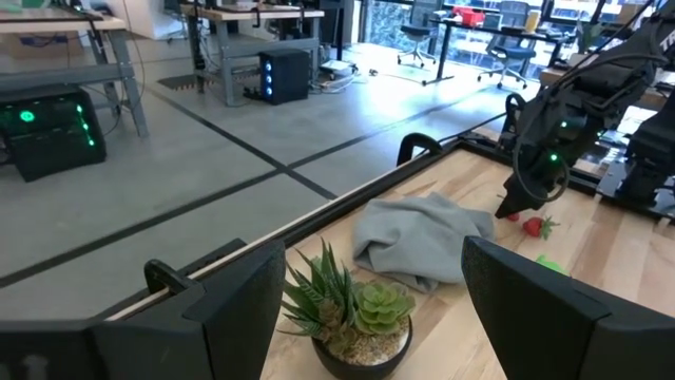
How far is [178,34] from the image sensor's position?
17.846 ft

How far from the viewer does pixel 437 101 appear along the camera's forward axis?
4.038 metres

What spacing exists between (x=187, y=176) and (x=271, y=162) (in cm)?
59.2

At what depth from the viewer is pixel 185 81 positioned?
12.674 ft

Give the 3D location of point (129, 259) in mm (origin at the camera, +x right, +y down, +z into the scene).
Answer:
(-1026, 317, 1641)

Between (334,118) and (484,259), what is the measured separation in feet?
11.085

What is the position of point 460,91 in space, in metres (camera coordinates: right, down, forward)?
(1.577, -1.352, 4.506)

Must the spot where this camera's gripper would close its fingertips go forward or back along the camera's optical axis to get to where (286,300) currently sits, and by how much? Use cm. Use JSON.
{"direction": "forward", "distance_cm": 24.7}

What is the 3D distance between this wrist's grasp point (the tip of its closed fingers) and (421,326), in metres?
0.343

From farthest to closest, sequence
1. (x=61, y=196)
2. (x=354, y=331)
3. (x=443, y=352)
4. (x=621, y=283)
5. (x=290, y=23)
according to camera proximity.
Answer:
(x=290, y=23)
(x=61, y=196)
(x=621, y=283)
(x=443, y=352)
(x=354, y=331)

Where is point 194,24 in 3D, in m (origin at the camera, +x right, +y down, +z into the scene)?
(-1.486, -1.709, 3.437)

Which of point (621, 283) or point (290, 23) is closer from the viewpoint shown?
point (621, 283)

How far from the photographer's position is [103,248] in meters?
1.688

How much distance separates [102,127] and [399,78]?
363.7 cm

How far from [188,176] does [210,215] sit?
0.512m

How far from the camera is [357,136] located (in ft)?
10.038

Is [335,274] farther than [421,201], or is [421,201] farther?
[421,201]

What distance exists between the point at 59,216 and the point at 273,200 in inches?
46.17

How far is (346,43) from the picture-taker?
564.2 centimetres

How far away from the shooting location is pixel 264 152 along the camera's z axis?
2686mm

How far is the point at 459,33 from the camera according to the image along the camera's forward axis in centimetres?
498.5

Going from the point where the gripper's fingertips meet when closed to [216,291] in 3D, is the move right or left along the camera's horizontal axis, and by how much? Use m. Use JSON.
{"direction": "left", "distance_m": 0.036}

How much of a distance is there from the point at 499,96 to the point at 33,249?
4.784 m

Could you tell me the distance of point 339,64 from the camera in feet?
15.283

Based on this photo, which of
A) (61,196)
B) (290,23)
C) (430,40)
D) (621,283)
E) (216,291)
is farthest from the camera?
(430,40)

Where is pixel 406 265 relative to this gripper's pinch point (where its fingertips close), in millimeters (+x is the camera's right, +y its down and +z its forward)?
(74, 73, 331)

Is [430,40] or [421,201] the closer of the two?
[421,201]
